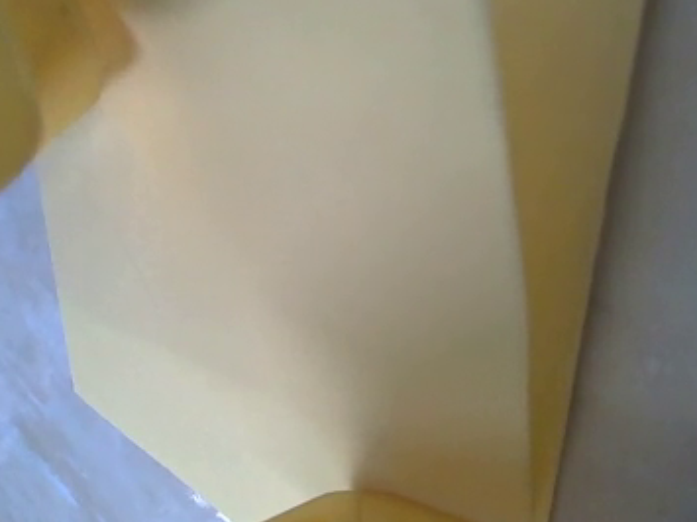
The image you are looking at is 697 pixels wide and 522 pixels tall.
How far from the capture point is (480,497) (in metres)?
0.076

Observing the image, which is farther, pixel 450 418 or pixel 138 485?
pixel 138 485

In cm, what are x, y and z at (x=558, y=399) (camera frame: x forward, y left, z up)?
(6.5, -1.8, -1.2)

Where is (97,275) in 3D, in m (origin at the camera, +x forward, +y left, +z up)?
(0.117, 0.038, -0.002)

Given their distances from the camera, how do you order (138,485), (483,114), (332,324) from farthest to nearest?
1. (138,485)
2. (332,324)
3. (483,114)

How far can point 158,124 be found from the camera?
0.091m

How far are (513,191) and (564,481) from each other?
2.7 cm

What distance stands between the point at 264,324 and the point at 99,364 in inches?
1.94

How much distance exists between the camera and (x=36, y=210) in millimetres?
126

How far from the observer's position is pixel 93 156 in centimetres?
10.5

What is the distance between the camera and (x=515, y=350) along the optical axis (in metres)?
0.066

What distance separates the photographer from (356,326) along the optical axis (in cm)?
8.0

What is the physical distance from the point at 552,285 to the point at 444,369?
1.6cm

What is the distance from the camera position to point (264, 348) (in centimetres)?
9.3

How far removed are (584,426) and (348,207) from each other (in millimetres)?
29

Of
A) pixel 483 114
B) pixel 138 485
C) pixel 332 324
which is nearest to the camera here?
pixel 483 114

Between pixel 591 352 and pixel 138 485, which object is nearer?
pixel 591 352

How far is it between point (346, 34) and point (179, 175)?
0.034 m

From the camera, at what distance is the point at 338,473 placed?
0.092m

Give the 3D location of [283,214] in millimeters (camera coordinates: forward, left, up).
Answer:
(82, 7, 5)

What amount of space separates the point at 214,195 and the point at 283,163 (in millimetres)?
14

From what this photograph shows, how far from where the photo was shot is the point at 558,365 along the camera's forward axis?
6.4cm
